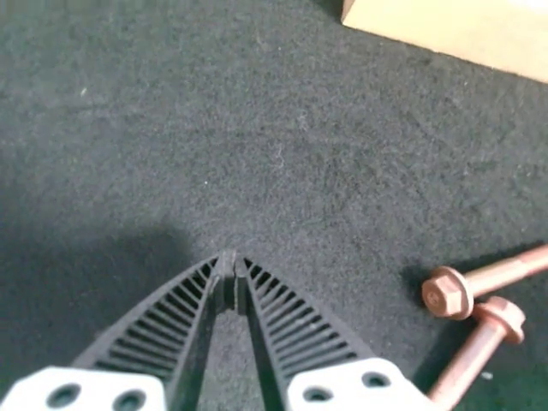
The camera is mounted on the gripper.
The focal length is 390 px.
Q1. what's the gap in depth from the surface at column 156, row 275 to the surface at column 280, row 132
Use m.
A1. 0.027

